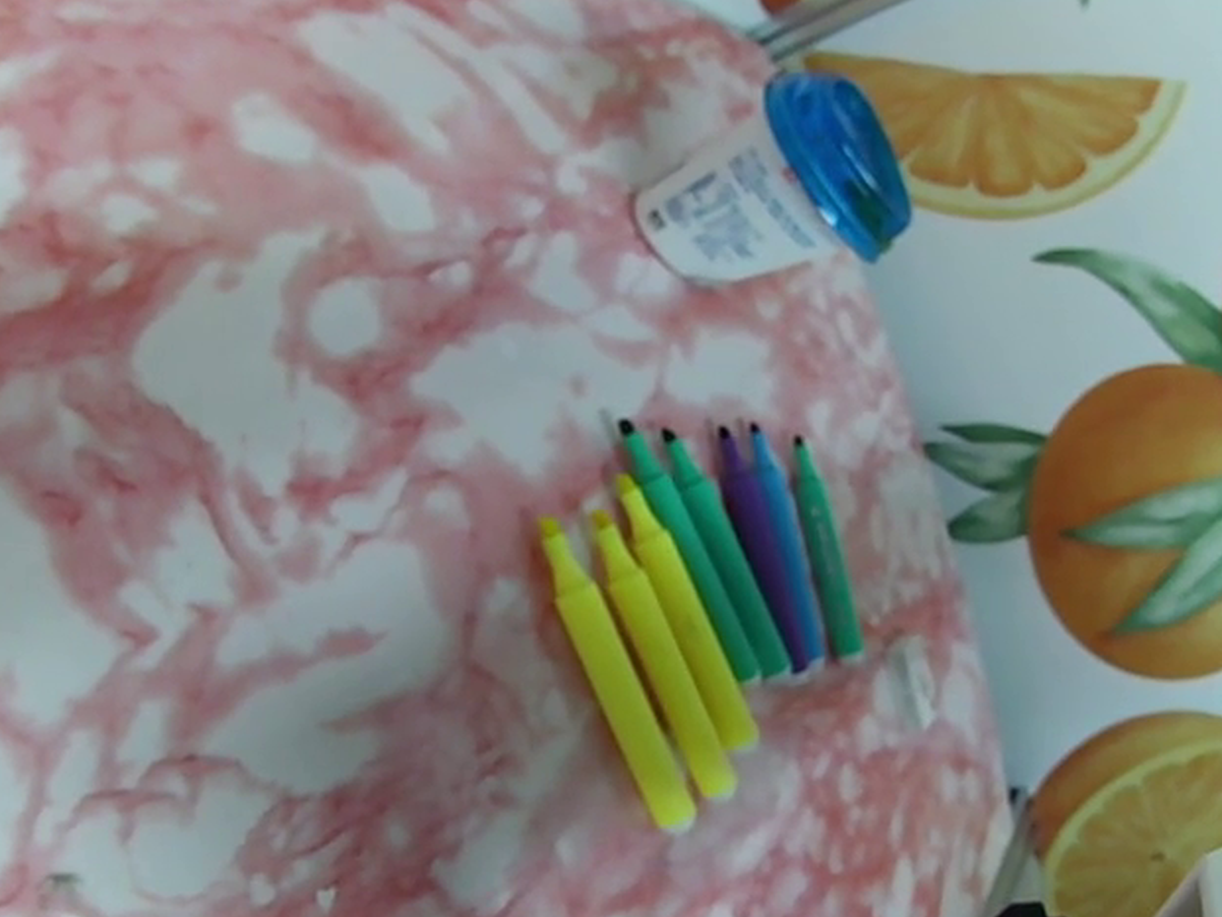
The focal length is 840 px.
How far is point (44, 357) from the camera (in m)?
0.163
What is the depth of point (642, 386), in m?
0.350
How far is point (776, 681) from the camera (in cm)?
38.6
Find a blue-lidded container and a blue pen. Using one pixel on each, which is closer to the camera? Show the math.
Blue-lidded container: pixel (799, 183), depth ≈ 31.4 cm
Blue pen: pixel (782, 512), depth ≈ 39.2 cm
Comparison: 31.4 < 39.2
Closer to the camera: blue-lidded container
